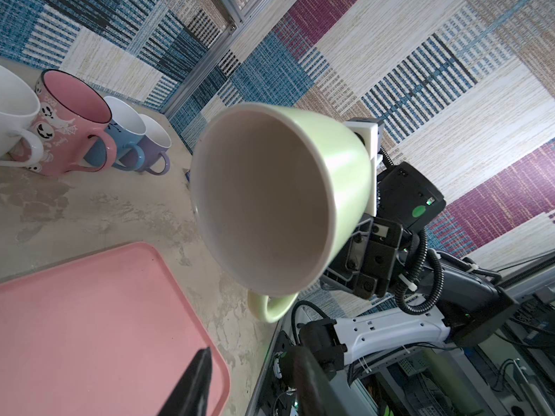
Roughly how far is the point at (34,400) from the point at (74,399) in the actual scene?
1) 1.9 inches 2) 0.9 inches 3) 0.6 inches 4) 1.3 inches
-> 4
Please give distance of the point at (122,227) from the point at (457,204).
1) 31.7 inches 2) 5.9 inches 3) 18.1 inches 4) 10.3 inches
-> 1
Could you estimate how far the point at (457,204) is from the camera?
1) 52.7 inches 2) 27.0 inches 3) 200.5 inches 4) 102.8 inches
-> 2
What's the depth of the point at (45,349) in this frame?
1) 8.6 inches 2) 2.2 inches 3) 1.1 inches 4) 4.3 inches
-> 1
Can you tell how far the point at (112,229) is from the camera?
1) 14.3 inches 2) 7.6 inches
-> 1
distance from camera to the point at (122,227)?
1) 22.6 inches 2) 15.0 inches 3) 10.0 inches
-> 2
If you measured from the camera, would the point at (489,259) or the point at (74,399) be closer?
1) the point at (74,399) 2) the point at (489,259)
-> 1
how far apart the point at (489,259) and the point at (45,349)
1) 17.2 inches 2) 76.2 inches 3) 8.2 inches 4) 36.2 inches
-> 4
